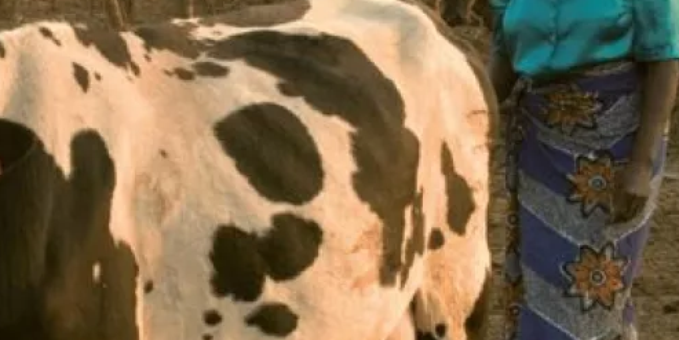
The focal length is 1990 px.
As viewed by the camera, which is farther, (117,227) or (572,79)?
(572,79)

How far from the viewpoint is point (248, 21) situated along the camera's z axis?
4.62m

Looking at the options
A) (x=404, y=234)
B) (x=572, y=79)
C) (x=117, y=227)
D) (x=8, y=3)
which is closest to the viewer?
(x=117, y=227)

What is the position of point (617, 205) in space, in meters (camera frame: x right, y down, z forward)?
(0.74, 0.10, 5.39)

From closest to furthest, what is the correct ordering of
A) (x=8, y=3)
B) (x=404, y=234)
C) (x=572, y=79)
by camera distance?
(x=404, y=234) → (x=572, y=79) → (x=8, y=3)

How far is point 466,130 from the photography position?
487cm

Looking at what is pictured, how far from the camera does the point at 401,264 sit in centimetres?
454

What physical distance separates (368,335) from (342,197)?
1.09 ft

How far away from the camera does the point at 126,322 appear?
381cm

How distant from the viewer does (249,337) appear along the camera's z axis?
4106 millimetres

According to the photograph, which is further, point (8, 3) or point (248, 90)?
point (8, 3)

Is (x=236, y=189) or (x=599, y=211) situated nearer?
(x=236, y=189)

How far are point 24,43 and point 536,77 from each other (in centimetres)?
188

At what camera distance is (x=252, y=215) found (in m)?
4.09

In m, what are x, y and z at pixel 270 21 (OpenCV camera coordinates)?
(-0.16, -0.35, 4.68)

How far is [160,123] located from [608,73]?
1.70 meters

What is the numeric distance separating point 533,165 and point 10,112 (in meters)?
2.12

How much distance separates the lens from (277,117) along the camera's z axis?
4.28 meters

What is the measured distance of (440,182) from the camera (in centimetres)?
475

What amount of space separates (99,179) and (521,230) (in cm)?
214

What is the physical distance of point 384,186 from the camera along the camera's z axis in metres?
4.46

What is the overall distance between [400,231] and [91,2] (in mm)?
13920

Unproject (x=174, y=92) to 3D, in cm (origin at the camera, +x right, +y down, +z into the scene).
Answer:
(-34, -16, 413)
